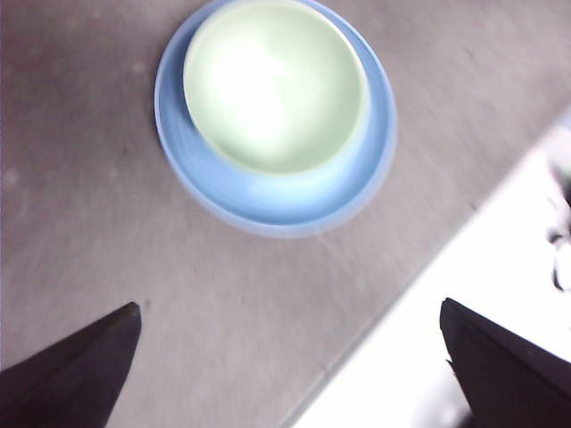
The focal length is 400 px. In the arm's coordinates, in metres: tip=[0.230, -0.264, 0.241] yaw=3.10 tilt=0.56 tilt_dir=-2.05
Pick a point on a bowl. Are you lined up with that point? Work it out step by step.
Bowl: at (277, 85)
Spot straight below the gripper: (225, 288)
Gap right in the image ≈ 0.041 m
Gap up in the image ≈ 0.176 m
Image right, in the arm's axes = (cos(yaw), sin(yaw)) = (cos(3.10), sin(3.10)) = (-0.999, 0.042)
Image up, in the arm's axes = (-sin(yaw), cos(yaw)) = (-0.042, -0.999)
Move = gap right × image right + gap up × image up = 0.041 × (-0.999, 0.042) + 0.176 × (-0.042, -0.999) = (-0.048, -0.174) m
Goal = tip + move = (0.230, -0.264) + (-0.048, -0.174) = (0.182, -0.438) m
Length of the move = √((-0.048)² + (-0.174)²) = 0.180 m
Lined up (within 0.02 m)? 0.180 ≥ 0.02, so no
